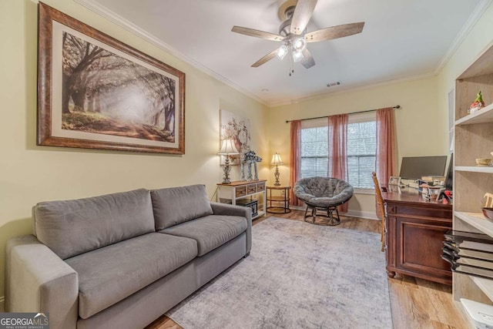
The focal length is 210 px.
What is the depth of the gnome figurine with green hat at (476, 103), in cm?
147.5
